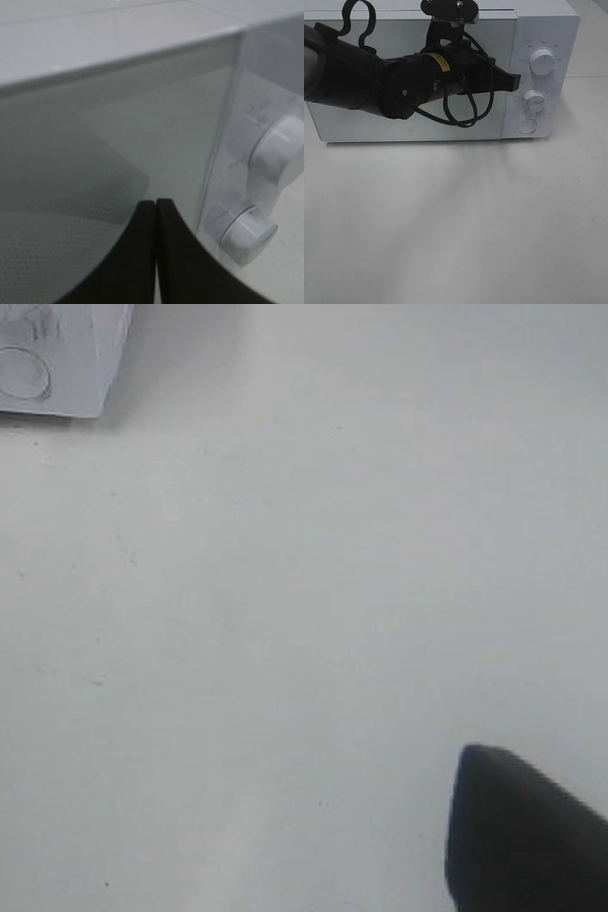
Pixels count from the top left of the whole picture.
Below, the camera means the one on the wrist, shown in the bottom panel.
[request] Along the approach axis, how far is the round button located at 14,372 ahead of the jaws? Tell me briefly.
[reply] About 409 mm, forward only.
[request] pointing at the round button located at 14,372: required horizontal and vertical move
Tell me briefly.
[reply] Roughly 103 mm left and 9 mm up.
